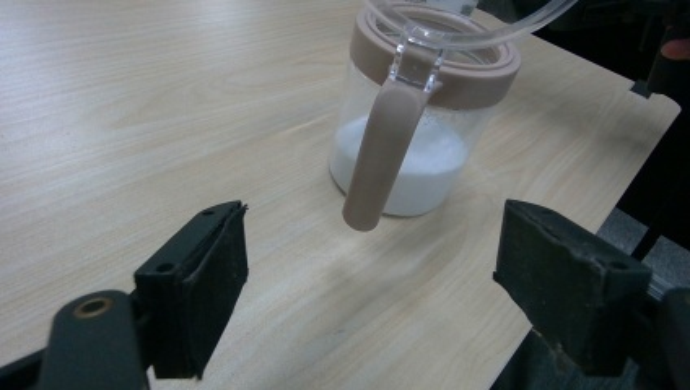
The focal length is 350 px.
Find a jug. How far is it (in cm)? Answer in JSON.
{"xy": [435, 65], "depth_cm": 12.9}
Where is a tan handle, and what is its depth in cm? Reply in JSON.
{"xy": [401, 101], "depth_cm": 13.0}
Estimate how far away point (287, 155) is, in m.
0.232
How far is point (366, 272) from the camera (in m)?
0.181
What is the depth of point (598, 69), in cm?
43.6
